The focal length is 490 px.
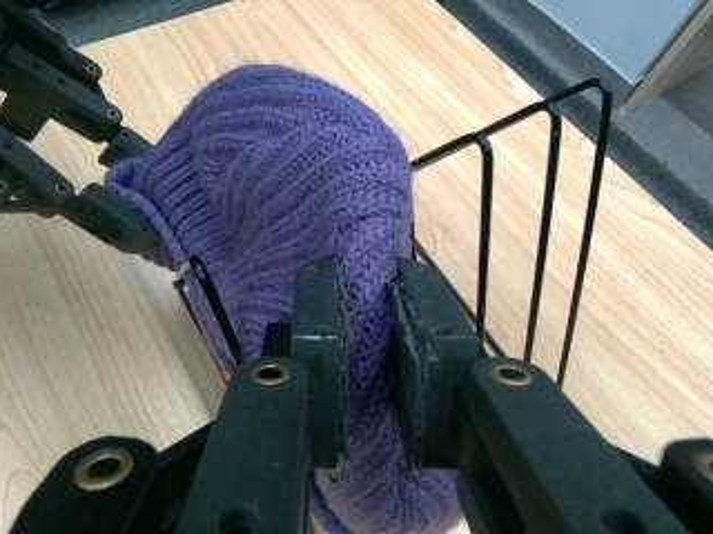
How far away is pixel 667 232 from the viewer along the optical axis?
1.255ft

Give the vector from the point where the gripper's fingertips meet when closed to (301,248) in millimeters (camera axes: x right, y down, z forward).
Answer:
(-15, -11, 14)

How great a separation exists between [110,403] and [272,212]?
0.196 metres

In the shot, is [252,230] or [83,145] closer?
[252,230]

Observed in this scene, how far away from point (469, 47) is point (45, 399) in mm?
441

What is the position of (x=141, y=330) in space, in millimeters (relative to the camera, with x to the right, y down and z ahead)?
(-132, 39, 289)

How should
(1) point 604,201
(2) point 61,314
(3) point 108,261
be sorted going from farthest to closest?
(1) point 604,201 > (3) point 108,261 > (2) point 61,314

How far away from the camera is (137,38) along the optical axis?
410 millimetres

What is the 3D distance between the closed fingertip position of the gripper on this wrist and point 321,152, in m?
0.040

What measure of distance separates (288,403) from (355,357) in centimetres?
3.2

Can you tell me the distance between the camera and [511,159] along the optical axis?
1.302 ft

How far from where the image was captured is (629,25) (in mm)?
1231

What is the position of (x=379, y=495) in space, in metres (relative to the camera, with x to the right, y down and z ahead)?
(0.005, 0.046, 0.098)

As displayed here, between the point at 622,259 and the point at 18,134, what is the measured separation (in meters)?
0.386

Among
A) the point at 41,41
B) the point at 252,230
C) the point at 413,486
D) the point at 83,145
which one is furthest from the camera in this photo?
the point at 83,145

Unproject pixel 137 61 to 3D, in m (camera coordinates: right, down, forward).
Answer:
(-0.187, -0.176, 0.397)

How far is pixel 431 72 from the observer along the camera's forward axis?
434mm

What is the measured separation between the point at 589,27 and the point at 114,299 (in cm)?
142.8

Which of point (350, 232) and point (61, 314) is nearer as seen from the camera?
point (350, 232)

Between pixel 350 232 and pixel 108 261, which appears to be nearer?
pixel 350 232

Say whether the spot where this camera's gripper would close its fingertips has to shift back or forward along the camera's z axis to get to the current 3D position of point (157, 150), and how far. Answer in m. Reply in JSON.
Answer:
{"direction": "forward", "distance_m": 0.090}

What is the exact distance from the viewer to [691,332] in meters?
0.343

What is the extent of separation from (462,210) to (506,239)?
3.8 centimetres

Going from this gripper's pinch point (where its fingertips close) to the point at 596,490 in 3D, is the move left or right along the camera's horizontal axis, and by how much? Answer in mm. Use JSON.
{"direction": "right", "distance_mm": 24}

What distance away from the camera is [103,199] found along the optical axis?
0.198m

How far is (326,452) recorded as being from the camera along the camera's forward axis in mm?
78

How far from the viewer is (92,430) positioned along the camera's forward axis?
0.846 feet
